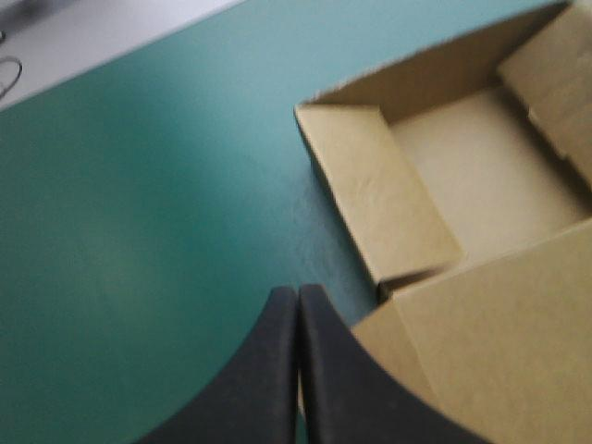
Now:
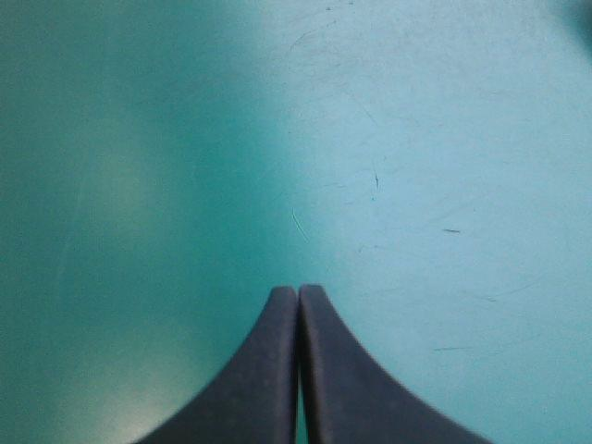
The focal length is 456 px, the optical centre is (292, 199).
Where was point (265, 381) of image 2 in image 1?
on the gripper
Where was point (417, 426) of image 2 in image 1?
on the gripper
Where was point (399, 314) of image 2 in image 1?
out of view
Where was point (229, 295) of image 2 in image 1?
out of view
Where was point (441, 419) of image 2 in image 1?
on the gripper
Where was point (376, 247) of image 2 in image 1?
out of view
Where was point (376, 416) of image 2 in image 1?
on the gripper
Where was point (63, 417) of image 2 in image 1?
out of view
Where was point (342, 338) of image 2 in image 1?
on the gripper
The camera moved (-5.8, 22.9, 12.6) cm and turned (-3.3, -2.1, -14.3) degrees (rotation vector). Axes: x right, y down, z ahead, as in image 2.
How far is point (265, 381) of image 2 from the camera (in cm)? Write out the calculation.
In image 1: it moves with the camera, so can't triangulate
Depth by eye ~ 7.5 cm
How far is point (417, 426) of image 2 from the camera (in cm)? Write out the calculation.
In image 1: it moves with the camera, so can't triangulate
Depth by eye ~ 6.0 cm
